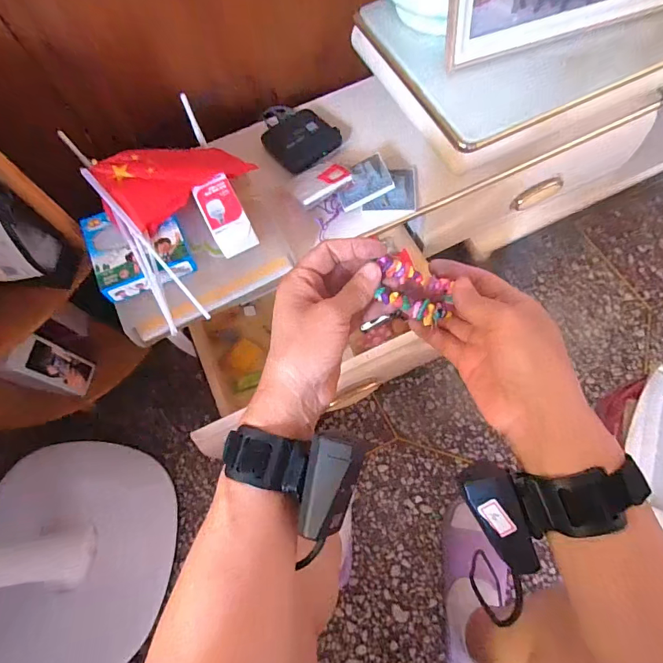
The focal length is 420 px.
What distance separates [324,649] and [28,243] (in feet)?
2.560

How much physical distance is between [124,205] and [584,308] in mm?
919

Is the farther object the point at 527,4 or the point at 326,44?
the point at 326,44

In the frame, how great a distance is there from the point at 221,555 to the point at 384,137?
70.3 centimetres

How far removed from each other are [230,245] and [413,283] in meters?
0.311

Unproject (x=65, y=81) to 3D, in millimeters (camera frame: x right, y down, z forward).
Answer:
(-410, -384, 641)

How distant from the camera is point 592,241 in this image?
97.6 centimetres

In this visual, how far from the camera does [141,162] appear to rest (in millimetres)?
590

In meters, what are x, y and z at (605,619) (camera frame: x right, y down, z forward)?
(0.163, 0.171, 0.248)

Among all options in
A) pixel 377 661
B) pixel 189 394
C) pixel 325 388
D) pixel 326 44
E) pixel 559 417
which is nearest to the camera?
pixel 559 417

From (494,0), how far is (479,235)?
0.413 meters

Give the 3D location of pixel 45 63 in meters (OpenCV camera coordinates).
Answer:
(-0.423, -0.396, 0.617)

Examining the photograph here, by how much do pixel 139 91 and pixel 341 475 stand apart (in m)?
0.743

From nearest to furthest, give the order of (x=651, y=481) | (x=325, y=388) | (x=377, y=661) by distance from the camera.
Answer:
1. (x=325, y=388)
2. (x=651, y=481)
3. (x=377, y=661)

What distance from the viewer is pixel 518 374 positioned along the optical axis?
0.271m

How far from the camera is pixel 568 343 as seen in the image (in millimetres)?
892

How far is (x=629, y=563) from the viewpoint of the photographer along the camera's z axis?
0.790 feet

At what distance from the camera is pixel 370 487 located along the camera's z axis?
80.6 cm

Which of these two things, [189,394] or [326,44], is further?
[189,394]

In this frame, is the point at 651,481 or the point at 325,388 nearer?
the point at 325,388

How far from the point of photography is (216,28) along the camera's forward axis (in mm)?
717

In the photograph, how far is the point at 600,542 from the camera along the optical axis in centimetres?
24.9

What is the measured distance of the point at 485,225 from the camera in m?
0.852
